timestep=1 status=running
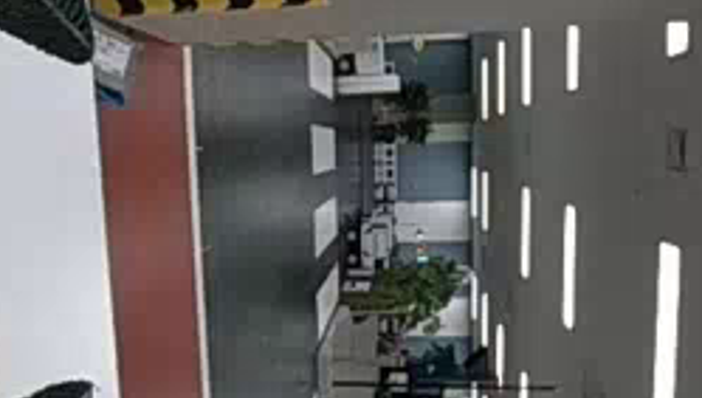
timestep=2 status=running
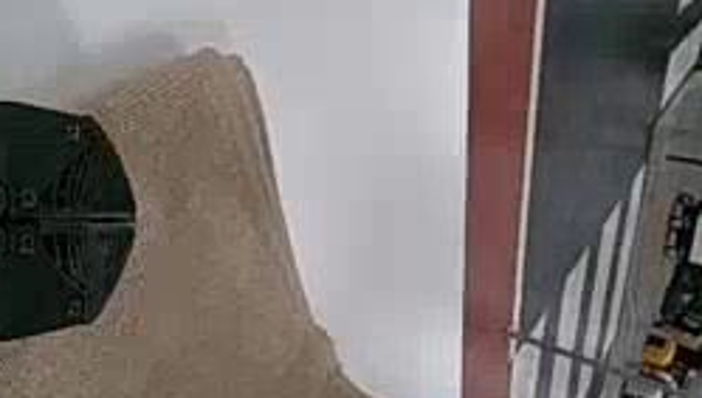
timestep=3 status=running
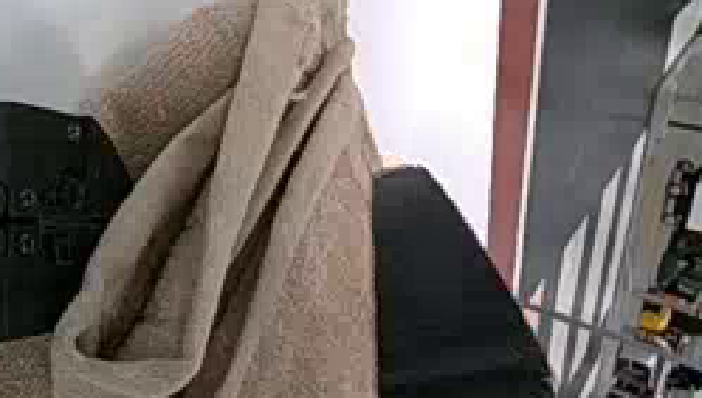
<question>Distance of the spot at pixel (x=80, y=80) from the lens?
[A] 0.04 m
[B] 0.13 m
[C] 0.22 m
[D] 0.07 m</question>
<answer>C</answer>
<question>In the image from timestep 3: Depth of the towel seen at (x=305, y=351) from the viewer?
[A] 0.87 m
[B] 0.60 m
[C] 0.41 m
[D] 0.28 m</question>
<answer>D</answer>
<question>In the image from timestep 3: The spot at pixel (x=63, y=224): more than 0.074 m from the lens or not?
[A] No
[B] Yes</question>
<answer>B</answer>
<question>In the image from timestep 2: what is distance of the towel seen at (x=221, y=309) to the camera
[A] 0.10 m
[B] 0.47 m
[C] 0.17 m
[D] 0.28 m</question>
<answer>D</answer>
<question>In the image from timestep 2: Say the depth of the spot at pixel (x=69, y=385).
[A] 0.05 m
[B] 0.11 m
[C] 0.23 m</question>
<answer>C</answer>
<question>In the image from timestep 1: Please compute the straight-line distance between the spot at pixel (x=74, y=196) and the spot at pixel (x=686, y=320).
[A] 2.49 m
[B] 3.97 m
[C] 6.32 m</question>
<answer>B</answer>
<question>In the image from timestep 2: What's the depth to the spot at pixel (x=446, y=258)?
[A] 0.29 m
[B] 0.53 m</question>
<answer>B</answer>
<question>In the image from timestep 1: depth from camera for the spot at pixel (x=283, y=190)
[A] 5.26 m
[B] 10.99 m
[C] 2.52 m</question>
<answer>A</answer>
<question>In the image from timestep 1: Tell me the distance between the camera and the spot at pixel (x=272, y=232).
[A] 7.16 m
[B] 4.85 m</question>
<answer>B</answer>
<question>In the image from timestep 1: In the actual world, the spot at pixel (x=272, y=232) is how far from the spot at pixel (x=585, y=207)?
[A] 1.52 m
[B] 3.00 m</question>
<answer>B</answer>
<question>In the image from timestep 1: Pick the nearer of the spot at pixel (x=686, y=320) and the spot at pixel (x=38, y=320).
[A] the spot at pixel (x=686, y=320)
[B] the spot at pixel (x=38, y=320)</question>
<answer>B</answer>
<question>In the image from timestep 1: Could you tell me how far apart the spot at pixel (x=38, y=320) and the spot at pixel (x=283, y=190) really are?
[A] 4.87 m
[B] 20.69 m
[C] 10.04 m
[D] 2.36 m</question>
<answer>A</answer>
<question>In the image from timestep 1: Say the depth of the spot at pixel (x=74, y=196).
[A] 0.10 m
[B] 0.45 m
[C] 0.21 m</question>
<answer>B</answer>
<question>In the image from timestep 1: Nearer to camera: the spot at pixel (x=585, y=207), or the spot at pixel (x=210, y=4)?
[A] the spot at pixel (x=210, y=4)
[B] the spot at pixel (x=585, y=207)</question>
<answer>A</answer>
